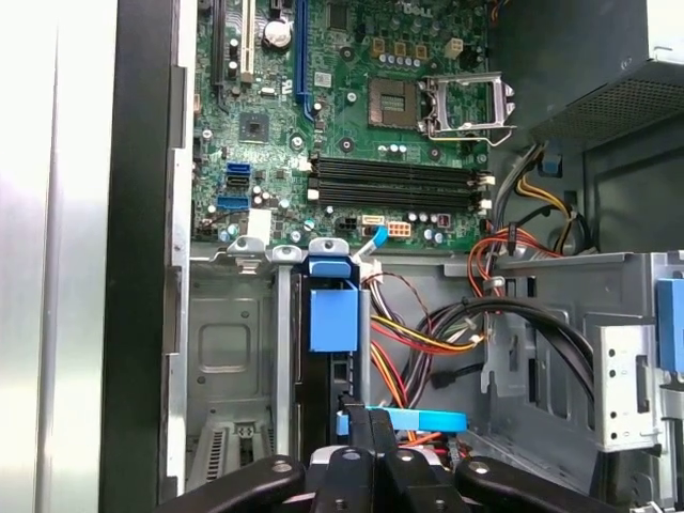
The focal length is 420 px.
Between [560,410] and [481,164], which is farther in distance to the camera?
[481,164]

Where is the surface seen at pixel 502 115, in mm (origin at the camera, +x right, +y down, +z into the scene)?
(128, -116, 334)

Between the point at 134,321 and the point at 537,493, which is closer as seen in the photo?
the point at 537,493

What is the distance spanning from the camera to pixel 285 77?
321 millimetres

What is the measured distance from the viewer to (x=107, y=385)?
14.2 centimetres

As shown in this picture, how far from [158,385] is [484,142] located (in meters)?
0.313

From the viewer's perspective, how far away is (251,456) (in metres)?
0.250

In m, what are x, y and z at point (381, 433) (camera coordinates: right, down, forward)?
(0.012, 0.054, 0.132)

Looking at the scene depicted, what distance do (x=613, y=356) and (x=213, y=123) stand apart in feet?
0.946

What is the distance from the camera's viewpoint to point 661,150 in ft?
1.041

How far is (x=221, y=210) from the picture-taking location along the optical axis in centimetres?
30.1

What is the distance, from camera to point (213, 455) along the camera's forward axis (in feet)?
0.819

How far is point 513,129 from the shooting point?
0.336 meters

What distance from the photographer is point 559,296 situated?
0.276 m

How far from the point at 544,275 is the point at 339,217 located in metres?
0.151

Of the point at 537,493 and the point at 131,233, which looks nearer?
the point at 537,493

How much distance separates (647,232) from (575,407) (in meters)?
0.164

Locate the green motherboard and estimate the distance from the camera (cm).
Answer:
[353, 119], 33.1 cm

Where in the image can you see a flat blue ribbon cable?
(412,420)
